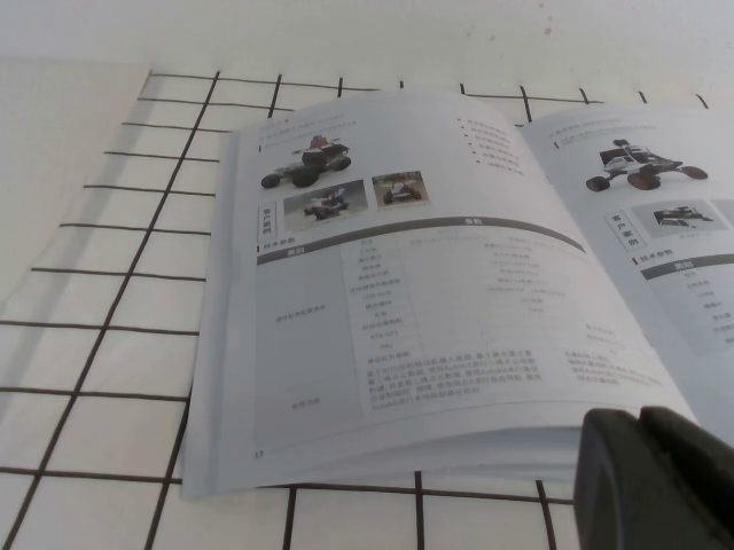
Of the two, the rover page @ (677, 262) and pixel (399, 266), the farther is the rover page @ (677, 262).
